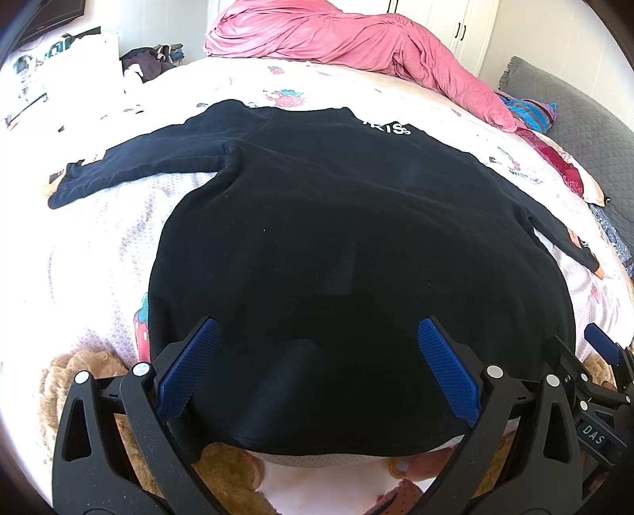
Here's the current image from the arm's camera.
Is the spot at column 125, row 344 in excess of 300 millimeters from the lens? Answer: no
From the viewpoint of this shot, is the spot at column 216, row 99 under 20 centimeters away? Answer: no
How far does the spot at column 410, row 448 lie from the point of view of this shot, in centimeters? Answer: 10.6 centimeters or so.
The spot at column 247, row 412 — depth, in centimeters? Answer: Maybe 10.8 centimeters.
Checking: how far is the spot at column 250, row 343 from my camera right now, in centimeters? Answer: Roughly 12.7 centimeters from the viewpoint.
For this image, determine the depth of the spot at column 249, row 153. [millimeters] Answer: Looks like 215 millimeters.
